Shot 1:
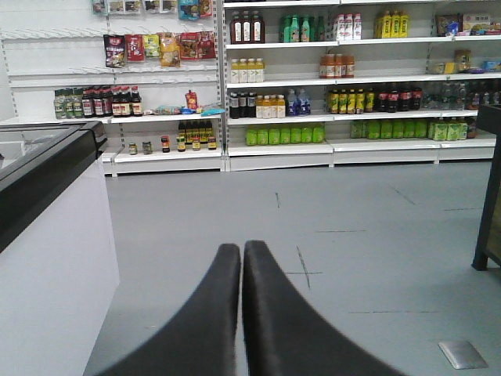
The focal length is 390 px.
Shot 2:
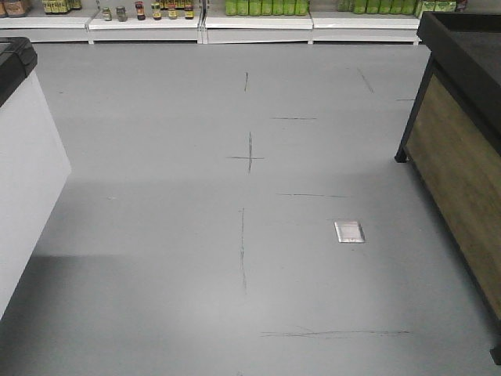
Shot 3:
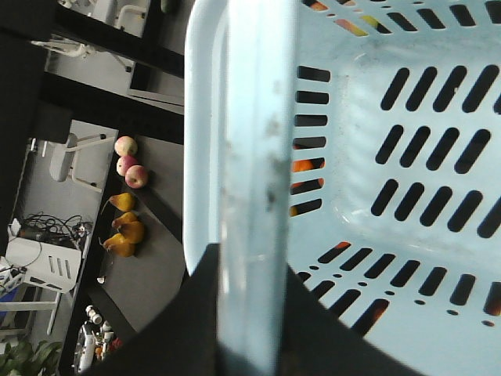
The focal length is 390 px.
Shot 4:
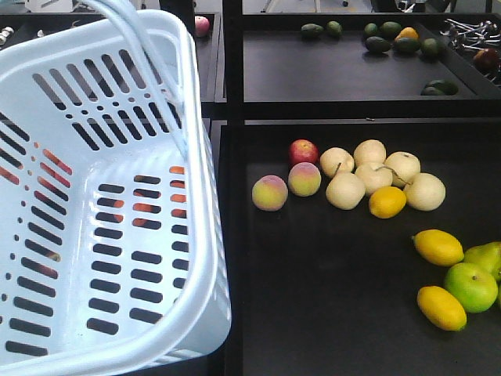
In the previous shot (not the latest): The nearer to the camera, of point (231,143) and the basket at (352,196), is point (231,143).
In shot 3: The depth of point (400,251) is 0.28 m.
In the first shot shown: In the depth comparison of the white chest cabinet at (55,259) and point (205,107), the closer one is the white chest cabinet at (55,259).
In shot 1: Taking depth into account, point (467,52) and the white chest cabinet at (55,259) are 3.59 m apart.
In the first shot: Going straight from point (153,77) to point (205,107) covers 0.51 m.
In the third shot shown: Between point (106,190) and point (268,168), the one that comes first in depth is point (268,168).
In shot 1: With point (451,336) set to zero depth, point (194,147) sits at 1.87 m.
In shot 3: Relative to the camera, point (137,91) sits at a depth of 1.43 m.
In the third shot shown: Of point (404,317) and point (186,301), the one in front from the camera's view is point (186,301).
